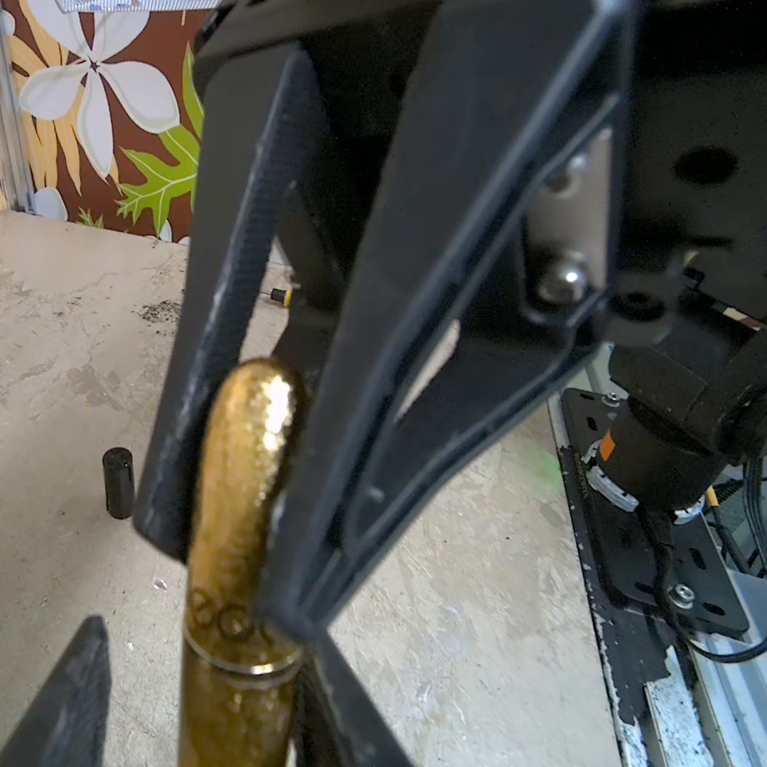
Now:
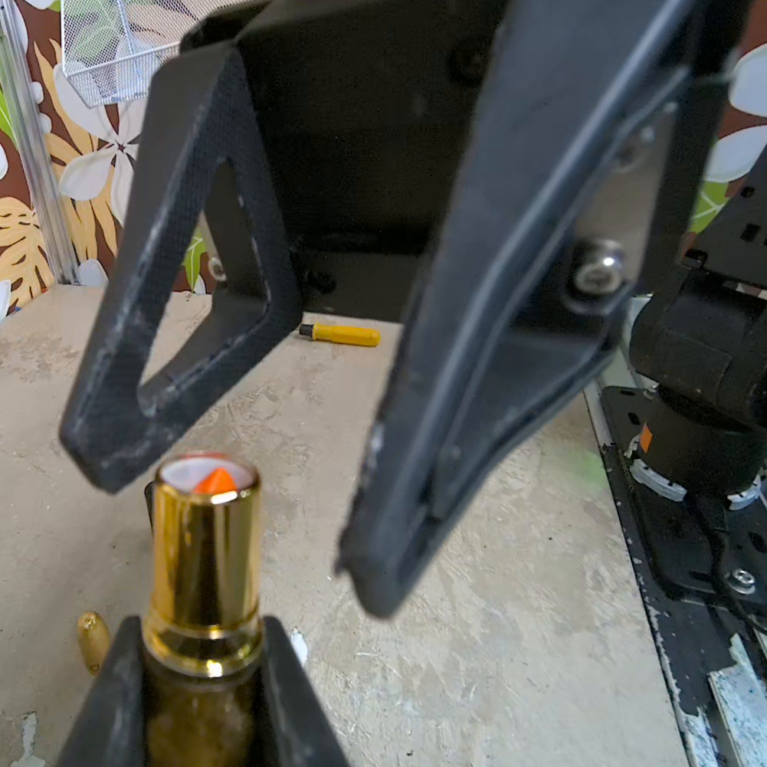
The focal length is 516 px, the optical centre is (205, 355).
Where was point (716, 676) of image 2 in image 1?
[652, 687]
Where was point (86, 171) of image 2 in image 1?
[52, 86]
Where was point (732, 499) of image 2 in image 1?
[678, 515]
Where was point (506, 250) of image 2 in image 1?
moved
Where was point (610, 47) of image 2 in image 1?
moved
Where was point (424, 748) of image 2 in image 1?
hidden
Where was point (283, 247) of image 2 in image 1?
moved
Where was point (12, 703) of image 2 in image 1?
out of view
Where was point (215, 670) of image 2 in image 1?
moved
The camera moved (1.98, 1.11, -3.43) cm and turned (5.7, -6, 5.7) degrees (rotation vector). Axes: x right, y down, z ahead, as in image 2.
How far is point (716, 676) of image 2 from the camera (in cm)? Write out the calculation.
Match in image 1: (652, 687)
Lens distortion: small, but non-square pixels can throw off triangulation
Depth ~ 27.1 cm
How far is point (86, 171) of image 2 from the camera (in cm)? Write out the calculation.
Match in image 1: (52, 86)
Lens distortion: small, but non-square pixels can throw off triangulation
Depth ~ 82.4 cm
